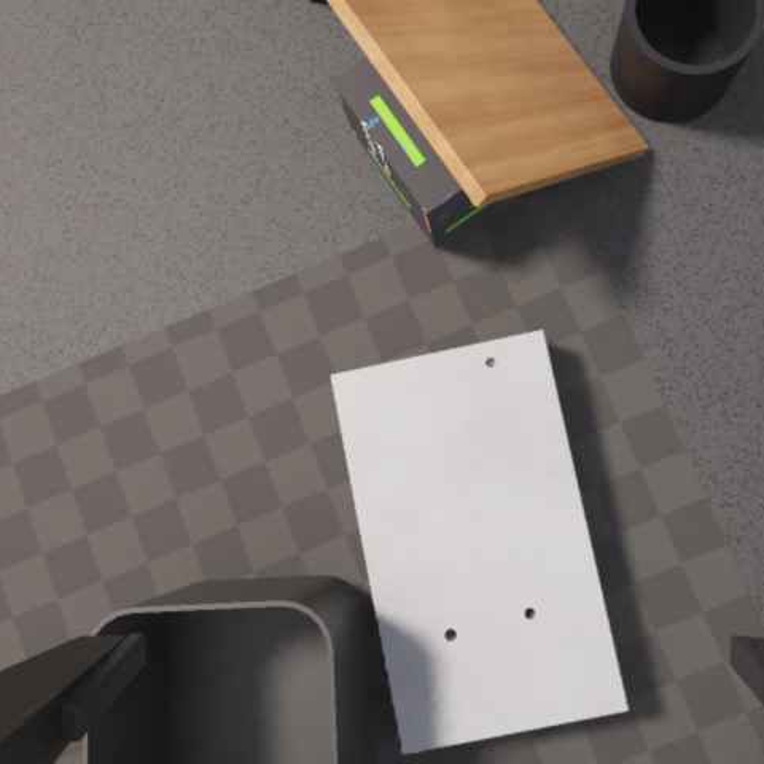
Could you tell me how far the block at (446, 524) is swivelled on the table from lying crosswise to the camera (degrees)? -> approximately 79 degrees
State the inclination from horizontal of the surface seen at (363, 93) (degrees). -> approximately 0 degrees
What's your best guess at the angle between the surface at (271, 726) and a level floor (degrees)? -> approximately 0 degrees
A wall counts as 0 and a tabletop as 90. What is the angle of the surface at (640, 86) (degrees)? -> approximately 0 degrees
